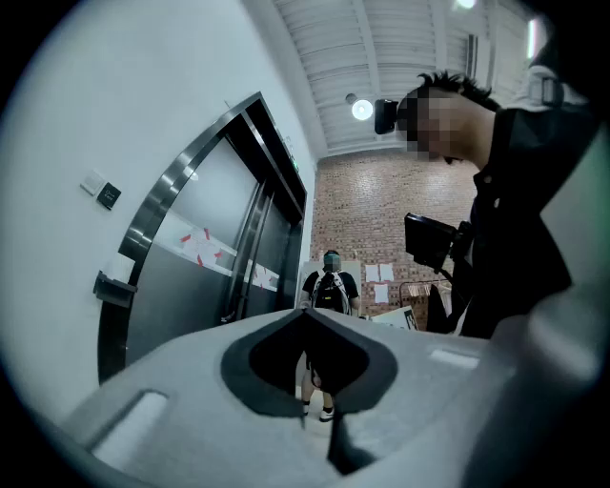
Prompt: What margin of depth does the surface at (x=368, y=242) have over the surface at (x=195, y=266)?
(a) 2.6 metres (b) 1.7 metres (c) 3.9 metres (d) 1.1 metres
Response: (b)

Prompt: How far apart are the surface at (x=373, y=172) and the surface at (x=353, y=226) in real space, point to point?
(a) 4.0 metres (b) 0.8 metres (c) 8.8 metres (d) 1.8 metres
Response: (d)

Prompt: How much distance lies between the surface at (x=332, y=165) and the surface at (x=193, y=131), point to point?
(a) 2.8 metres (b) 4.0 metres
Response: (b)

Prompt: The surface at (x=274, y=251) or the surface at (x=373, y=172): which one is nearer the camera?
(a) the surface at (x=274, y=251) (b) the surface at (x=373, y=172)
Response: (a)

